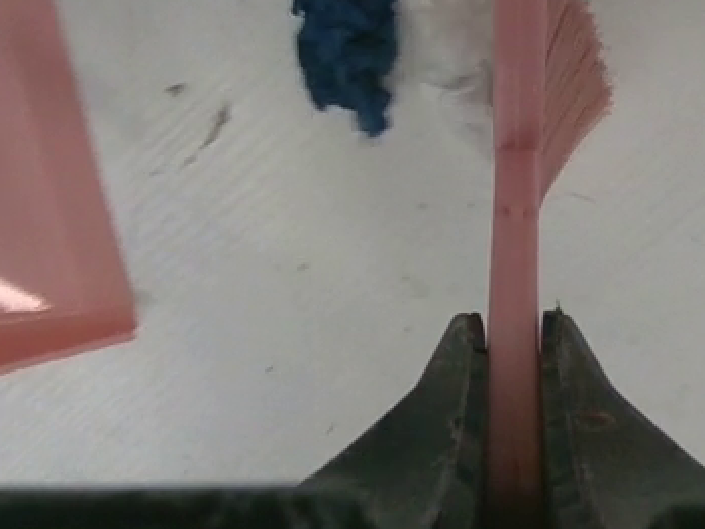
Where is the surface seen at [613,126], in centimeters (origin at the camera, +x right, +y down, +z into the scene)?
(8.5, -4.5, 27.5)

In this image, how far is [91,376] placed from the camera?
0.342 metres

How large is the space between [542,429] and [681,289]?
0.228m

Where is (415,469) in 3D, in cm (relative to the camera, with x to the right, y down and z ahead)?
(0.6, 1.9, 8.4)

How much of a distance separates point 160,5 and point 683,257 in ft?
0.627

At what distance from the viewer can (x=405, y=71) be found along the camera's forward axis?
10.74 inches

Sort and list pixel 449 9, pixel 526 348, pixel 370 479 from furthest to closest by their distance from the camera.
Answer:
pixel 449 9 → pixel 526 348 → pixel 370 479

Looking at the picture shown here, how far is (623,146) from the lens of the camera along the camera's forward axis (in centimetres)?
27.8

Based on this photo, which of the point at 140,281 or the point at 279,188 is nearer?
the point at 279,188

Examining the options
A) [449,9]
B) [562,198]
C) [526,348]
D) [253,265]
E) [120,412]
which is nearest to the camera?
[526,348]

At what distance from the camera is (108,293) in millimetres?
322

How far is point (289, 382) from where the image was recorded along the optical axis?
1.108 feet

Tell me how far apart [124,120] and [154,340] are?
8.4 cm

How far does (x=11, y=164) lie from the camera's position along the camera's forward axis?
30.0 centimetres

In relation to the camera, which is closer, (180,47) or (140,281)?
(180,47)

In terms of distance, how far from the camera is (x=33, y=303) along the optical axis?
0.326 m

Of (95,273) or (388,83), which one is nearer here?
(388,83)

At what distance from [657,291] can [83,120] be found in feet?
0.660

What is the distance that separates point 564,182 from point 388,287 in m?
0.073

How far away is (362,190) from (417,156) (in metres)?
0.022

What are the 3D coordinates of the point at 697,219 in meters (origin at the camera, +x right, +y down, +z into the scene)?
(0.121, -0.016, 0.290)

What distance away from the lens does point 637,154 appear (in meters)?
0.280

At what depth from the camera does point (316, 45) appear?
266 millimetres
